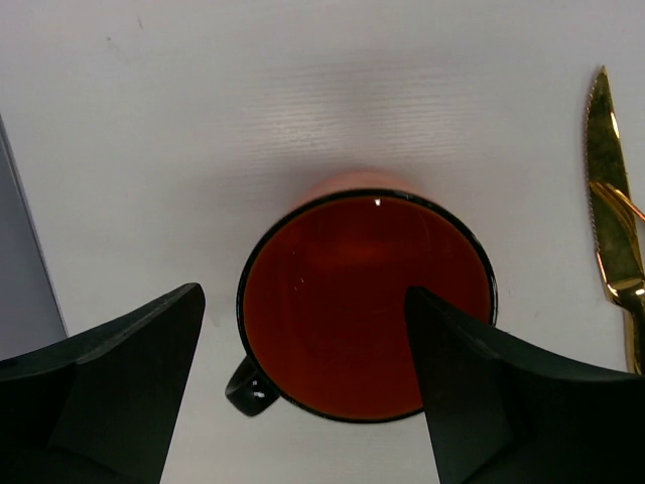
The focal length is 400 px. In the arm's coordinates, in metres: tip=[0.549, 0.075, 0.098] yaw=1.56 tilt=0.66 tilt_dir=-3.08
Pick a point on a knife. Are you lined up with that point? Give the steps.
Knife: at (612, 207)
Going straight down, the gripper lands at: (316, 250)
Error right in the image ~ 0.150 m
Error up in the image ~ 0.028 m
Image right, in the arm's axes = (cos(yaw), sin(yaw)) = (cos(1.56), sin(1.56)) = (0.011, 1.000)
Image up, in the arm's axes = (-sin(yaw), cos(yaw)) = (-1.000, 0.011)
Move = error right * image right + error up * image up = 0.150 * (0.011, 1.000) + 0.028 * (-1.000, 0.011) = (-0.026, 0.150) m
Goal = tip + move = (0.549, 0.075) + (-0.026, 0.150) = (0.523, 0.225) m
Length of the move = sqrt((-0.026)**2 + 0.150**2) = 0.152 m
Lined up (within 0.02 m)? 0.152 >= 0.02, so no
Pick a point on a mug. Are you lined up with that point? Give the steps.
Mug: at (337, 236)
Going straight down, the gripper lands at: (316, 250)
Error right in the image ~ 0.012 m
Error up in the image ~ 0.011 m
Image right, in the arm's axes = (cos(yaw), sin(yaw)) = (cos(1.56), sin(1.56)) = (0.011, 1.000)
Image up, in the arm's axes = (-sin(yaw), cos(yaw)) = (-1.000, 0.011)
Move = error right * image right + error up * image up = 0.012 * (0.011, 1.000) + 0.011 * (-1.000, 0.011) = (-0.011, 0.012) m
Goal = tip + move = (0.549, 0.075) + (-0.011, 0.012) = (0.538, 0.087) m
Length of the move = sqrt((-0.011)**2 + 0.012**2) = 0.016 m
Lined up (within 0.02 m)? 0.016 < 0.02, so yes
